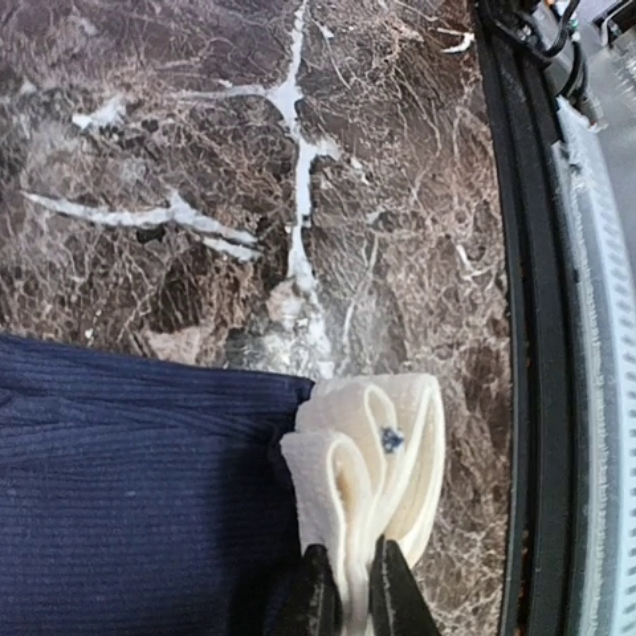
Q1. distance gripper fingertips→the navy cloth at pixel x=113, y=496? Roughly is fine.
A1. approximately 2 inches

